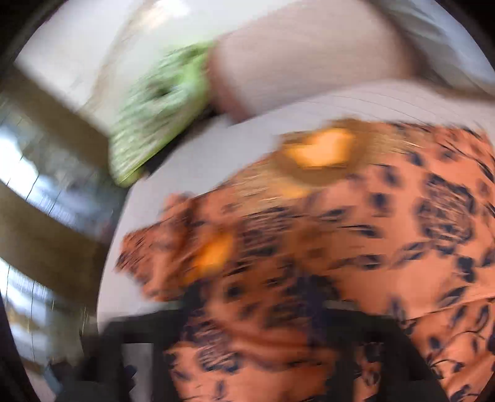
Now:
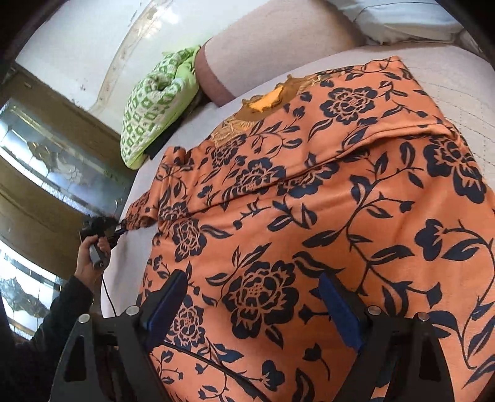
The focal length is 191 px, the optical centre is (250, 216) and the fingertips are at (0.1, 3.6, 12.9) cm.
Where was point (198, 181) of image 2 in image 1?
[219, 270]
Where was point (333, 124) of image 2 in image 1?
[429, 256]
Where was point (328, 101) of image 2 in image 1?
[420, 200]
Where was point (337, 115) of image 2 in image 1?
[433, 235]
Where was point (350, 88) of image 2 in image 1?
[445, 180]
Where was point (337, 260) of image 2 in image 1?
out of view
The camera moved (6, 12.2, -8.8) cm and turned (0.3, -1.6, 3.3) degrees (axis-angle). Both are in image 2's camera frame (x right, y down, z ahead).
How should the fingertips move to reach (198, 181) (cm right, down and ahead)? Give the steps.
Same point in image 1: (219, 270)
Lens distortion: small
Without the rotation = (219, 270) rotated by (-0.3, 1.6, -3.3) degrees = (228, 272)
Shift in y = 272 - 181 = 91 px
Pixels from centre = 272 - 216 = 56 px
Depth = (focal length * move down - pixels from centre * move ahead) / shift = (191 * 12.2 - 56 * (-8.8)) / 91 = (2330.2 - (-492.8)) / 91 = 2823 / 91 = 31.0 cm
Right of the camera: about -8.8 cm
Down from the camera: about -5.8 cm
Offset = (right, down, depth) - fingertips = (-8.8, -5.8, 31.0) - (0.1, 3.6, 12.9) = (-8.9, -9.4, 18.1) cm
Is that point where the fingertips would close? no
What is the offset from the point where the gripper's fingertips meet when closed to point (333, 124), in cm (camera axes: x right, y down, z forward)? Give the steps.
Same point in image 1: (429, 256)
Lens distortion: too large to triangulate
Depth: about 17.6 cm
Right of the camera: about 9.0 cm
Down from the camera: about -10.0 cm
Offset = (right, down, depth) - fingertips = (9.0, -10.0, 17.6) - (0.1, 3.6, 12.9) = (8.9, -13.6, 4.7) cm
Is that point where the fingertips would close? no
